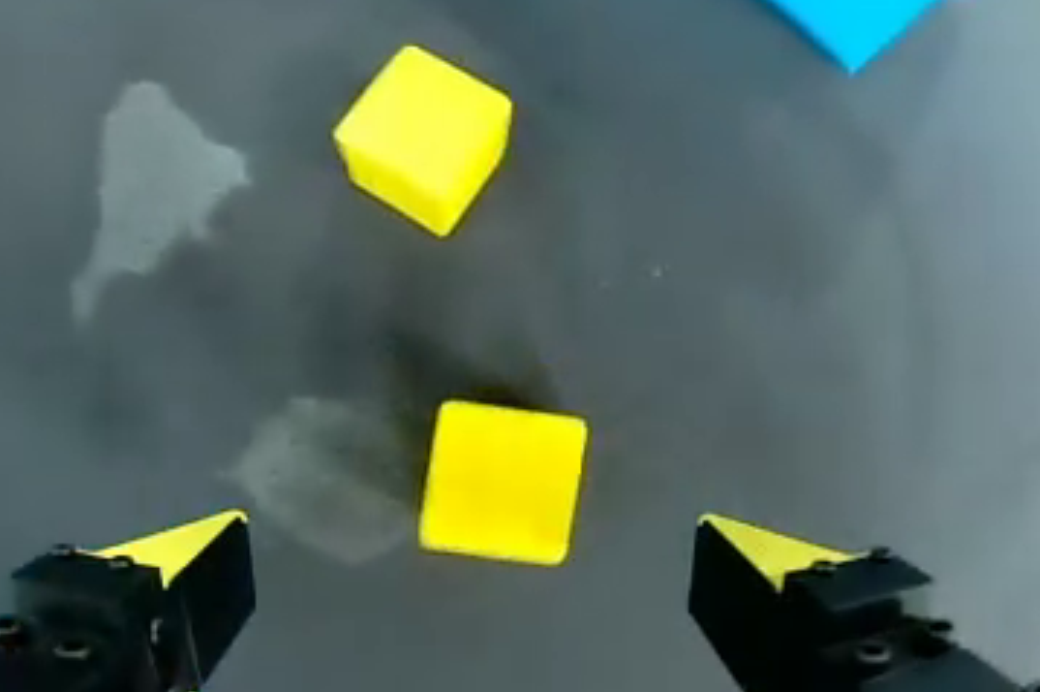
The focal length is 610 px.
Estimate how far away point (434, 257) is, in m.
0.160
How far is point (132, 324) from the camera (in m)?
0.154
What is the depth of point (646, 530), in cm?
14.7
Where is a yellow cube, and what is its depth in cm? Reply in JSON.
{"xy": [504, 463], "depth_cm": 12.0}
